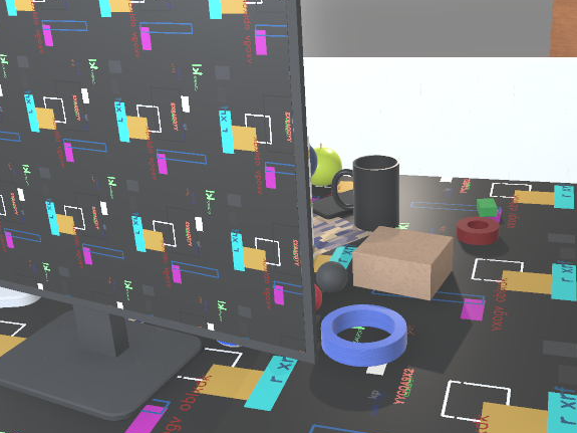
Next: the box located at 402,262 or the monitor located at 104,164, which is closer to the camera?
monitor
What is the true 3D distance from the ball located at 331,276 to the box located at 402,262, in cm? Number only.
9.4
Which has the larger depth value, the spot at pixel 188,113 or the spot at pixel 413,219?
spot at pixel 413,219
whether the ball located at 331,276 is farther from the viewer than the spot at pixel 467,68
No.
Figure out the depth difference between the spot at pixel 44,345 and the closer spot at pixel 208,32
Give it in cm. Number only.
27.4
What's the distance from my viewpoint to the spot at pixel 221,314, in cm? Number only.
79.6
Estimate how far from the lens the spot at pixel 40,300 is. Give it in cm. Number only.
107.9
